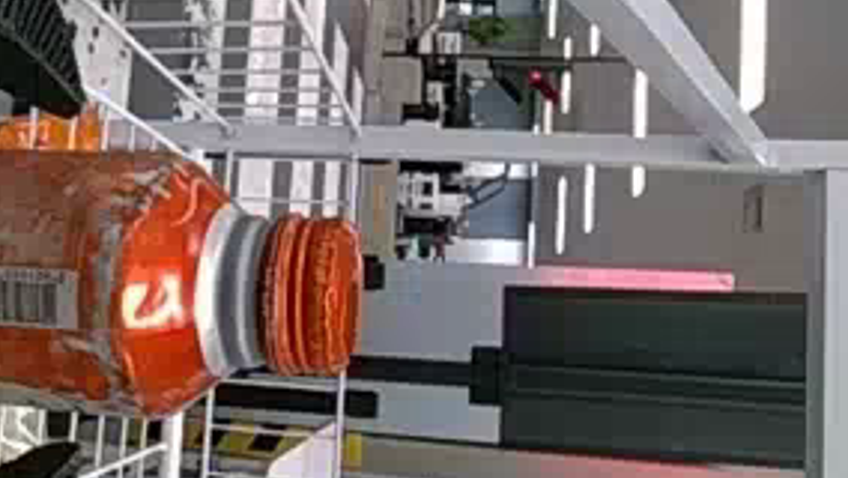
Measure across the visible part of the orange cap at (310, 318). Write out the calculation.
Physical span ≈ 3.5 cm
Endpoints: (310, 219), (310, 374)
Apparent span = 374 − 219 = 155 px
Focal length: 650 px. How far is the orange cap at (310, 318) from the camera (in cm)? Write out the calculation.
Distance from the camera = focal length × physical span ÷ apparent span = 650 × 3.5 ÷ 155 = 14.7 cm
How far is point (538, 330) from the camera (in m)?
1.284
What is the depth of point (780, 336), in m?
1.206
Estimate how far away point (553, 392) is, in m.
1.219
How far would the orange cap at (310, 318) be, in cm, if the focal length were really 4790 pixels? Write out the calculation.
Distance from the camera = focal length × physical span ÷ apparent span = 4790 × 3.5 ÷ 155 = 108.2 cm
